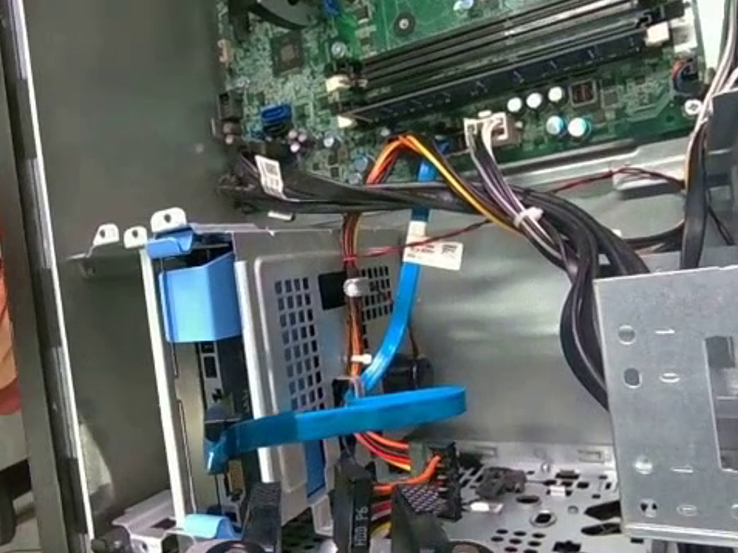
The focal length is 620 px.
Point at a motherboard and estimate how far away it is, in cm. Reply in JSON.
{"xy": [381, 17], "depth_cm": 32.3}
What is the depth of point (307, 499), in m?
0.24
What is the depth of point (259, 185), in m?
0.30
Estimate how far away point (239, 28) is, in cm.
37.2
